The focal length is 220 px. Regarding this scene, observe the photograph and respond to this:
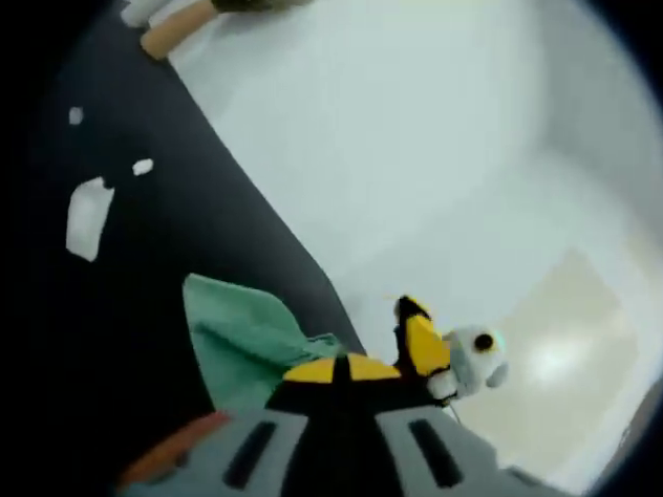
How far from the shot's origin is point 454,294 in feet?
2.126

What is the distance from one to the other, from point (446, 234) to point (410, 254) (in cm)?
16.9

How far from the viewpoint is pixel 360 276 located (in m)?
0.853

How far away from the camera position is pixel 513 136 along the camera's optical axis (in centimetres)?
63.8

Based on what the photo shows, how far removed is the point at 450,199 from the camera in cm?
77.2

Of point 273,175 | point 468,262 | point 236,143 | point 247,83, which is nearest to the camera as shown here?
point 247,83

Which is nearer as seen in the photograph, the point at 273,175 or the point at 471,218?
the point at 273,175

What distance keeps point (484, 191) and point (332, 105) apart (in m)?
0.787

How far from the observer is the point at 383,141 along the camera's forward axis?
54.1 centimetres

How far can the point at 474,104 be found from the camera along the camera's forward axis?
0.511 metres

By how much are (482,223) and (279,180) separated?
765mm

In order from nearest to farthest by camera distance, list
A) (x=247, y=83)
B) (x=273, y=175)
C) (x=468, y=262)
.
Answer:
(x=247, y=83)
(x=273, y=175)
(x=468, y=262)

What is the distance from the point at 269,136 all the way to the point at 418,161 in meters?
0.448

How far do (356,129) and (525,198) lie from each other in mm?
822

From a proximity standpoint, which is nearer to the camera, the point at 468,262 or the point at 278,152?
the point at 278,152

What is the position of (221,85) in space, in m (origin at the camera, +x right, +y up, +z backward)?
(-0.240, 0.348, -0.331)

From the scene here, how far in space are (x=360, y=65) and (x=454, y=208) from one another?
678 millimetres

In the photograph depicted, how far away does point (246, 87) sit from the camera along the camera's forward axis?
355 millimetres

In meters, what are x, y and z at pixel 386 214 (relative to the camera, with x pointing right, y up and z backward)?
(0.185, 0.115, -0.722)

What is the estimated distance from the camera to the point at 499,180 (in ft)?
2.599

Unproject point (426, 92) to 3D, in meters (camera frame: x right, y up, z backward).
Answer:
(0.261, 0.442, -0.464)

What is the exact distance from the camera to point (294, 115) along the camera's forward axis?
435mm
